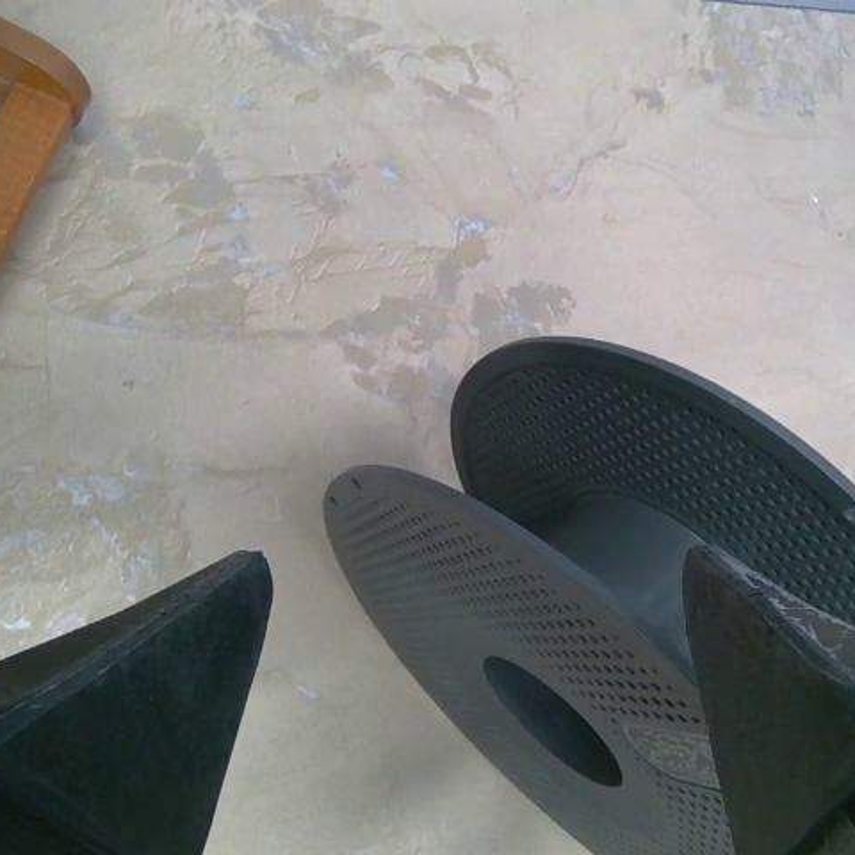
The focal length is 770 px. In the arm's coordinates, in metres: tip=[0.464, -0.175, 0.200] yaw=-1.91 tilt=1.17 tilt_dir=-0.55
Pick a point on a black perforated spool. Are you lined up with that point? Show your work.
Black perforated spool: pixel (586, 419)
Spot straight below the gripper: (297, 615)
Error right in the image ≈ 0.054 m
Error up in the image ≈ 0.050 m
Image right, in the arm's axes = (cos(yaw), sin(yaw)) = (cos(-1.91), sin(-1.91)) = (-0.333, -0.943)
Image up, in the arm's axes = (-sin(yaw), cos(yaw)) = (0.943, -0.333)
Move = error right × image right + error up × image up = 0.054 × (-0.333, -0.943) + 0.050 × (0.943, -0.333) = (0.029, -0.068) m
Goal = tip + move = (0.464, -0.175) + (0.029, -0.068) = (0.493, -0.243) m
Length of the move = √(0.029² + (-0.068)²) = 0.074 m
Lined up (within 0.02 m)? 0.074 ≥ 0.02, so no
